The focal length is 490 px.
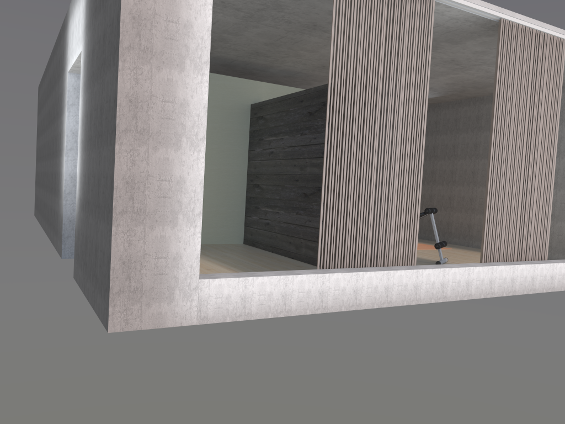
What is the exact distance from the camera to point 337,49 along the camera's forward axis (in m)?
3.98

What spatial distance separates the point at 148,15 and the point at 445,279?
3294mm

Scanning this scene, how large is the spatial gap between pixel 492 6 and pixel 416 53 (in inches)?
42.8

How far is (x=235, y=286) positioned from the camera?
344 centimetres

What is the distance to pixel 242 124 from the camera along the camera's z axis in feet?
24.4

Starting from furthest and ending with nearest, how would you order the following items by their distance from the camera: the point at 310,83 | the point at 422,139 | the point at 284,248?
1. the point at 310,83
2. the point at 284,248
3. the point at 422,139

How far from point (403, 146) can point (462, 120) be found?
18.2 ft

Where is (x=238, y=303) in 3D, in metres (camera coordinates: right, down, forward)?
(-0.31, 0.65, 3.46)

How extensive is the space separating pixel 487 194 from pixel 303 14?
8.84ft

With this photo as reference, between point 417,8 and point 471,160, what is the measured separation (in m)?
5.33

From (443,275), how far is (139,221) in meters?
2.79

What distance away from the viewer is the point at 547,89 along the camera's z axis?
5.36 meters

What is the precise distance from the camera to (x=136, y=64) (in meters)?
3.00

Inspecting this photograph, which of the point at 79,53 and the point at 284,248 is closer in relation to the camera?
the point at 79,53

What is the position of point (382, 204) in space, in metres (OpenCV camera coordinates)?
(0.88, -0.07, 4.31)

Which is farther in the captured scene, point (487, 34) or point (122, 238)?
point (487, 34)

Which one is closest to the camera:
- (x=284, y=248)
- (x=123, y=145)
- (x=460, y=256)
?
(x=123, y=145)

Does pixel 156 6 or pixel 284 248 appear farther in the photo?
pixel 284 248

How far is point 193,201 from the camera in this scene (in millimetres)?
3239

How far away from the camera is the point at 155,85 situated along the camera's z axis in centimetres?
306

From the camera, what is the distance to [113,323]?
3.04 m

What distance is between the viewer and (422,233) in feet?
33.1

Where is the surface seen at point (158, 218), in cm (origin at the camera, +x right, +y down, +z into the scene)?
(-80, 4, 313)
